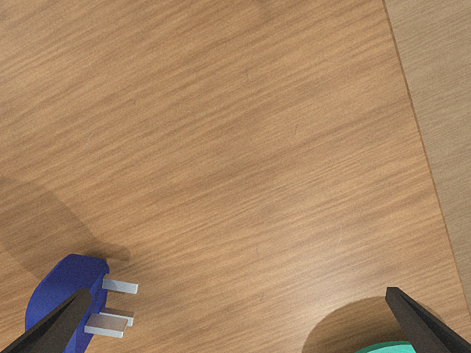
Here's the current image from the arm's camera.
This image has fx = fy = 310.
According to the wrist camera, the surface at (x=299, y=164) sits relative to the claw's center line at 2.2 cm up.
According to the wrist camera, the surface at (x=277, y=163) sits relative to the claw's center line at 2.3 cm up.
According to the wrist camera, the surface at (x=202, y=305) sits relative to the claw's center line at 6.4 cm down.
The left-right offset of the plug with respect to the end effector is 7.5 cm left.
